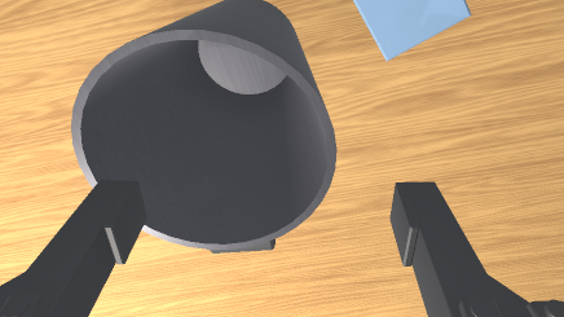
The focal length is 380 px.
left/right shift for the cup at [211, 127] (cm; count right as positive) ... -4
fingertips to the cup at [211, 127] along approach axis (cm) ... 8
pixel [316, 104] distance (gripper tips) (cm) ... 3
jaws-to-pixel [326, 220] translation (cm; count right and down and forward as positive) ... (3, 13, 12)
